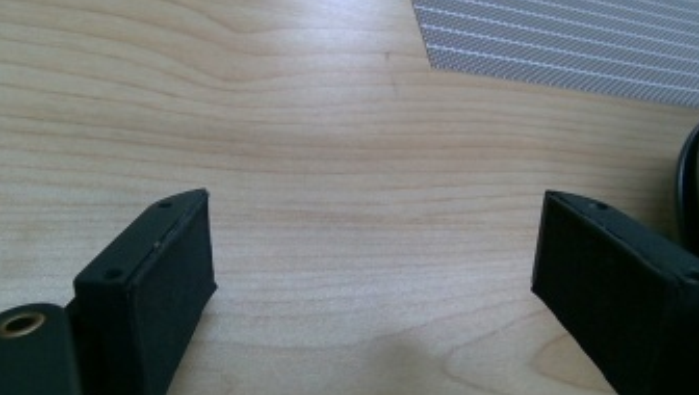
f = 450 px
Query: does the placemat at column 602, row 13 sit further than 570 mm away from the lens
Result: No.
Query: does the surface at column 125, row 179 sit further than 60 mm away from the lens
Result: Yes.
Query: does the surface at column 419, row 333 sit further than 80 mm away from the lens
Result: Yes.
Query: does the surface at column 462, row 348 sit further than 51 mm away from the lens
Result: Yes.
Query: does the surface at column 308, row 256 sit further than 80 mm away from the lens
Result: Yes.
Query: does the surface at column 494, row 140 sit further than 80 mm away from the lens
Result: Yes.
